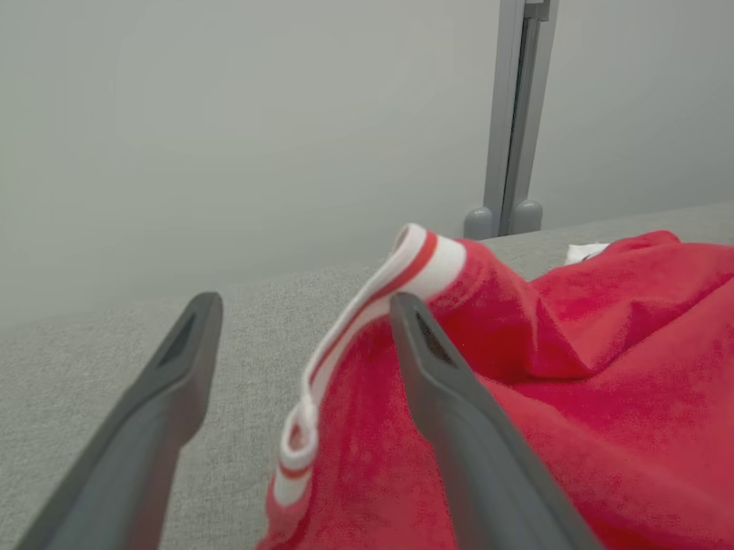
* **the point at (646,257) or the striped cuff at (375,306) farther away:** the point at (646,257)
